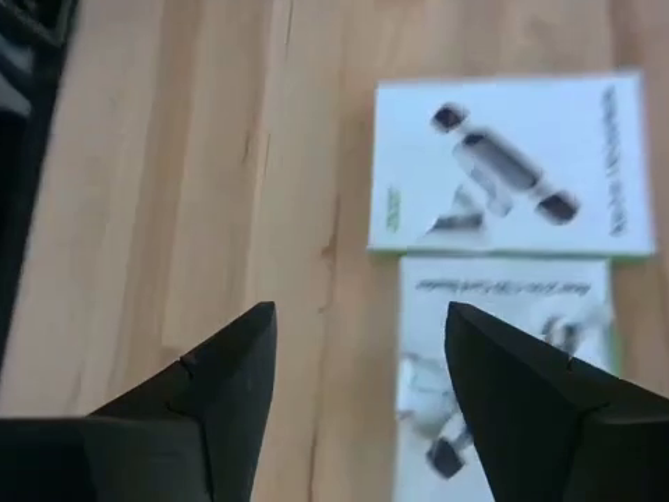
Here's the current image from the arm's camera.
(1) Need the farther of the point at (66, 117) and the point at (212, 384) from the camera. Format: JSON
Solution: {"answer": "point at (66, 117)"}
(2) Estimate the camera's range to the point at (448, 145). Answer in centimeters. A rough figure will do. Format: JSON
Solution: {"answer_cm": 21}
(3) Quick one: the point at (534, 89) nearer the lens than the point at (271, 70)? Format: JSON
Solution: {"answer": true}
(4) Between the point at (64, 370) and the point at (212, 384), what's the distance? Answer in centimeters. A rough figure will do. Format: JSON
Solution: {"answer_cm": 22}
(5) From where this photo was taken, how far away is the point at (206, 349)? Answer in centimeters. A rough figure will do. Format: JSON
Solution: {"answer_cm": 8}
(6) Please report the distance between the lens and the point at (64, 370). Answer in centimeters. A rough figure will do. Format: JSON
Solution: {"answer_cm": 24}
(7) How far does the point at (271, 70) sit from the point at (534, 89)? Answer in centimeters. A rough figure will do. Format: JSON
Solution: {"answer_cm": 14}
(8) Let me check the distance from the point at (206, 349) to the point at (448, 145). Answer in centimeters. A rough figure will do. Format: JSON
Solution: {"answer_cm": 17}
